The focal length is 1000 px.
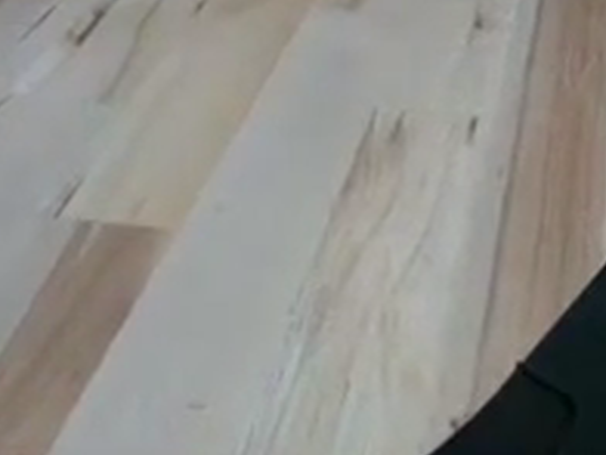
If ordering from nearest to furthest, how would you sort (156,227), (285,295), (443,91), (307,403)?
(307,403)
(285,295)
(156,227)
(443,91)

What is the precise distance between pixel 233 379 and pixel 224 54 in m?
0.167

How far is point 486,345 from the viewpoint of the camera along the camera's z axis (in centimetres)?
28.6

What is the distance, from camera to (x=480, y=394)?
0.894 feet

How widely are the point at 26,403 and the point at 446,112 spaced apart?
17.0 cm

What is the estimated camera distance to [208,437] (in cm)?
27.3

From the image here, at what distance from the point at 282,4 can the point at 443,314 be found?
0.645 feet

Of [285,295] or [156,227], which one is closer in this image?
[285,295]

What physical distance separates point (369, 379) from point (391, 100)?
0.134 meters

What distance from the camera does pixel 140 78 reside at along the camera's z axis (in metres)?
0.405

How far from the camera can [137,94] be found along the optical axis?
0.396 meters

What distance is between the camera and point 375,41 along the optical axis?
0.416m

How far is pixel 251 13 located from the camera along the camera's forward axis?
0.439 metres

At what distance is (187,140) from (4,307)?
3.40 inches

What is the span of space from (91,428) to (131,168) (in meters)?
0.108

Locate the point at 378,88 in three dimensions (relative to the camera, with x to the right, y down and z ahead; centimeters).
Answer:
(2.9, -5.3, 38.9)

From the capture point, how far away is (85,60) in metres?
0.417

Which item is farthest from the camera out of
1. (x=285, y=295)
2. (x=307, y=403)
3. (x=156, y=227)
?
(x=156, y=227)

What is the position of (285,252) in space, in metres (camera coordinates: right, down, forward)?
(-0.004, 0.007, 0.322)

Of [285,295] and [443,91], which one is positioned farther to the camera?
[443,91]

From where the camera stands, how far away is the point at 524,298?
0.977 feet

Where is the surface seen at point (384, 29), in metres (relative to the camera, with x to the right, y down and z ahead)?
(0.034, -0.083, 0.422)
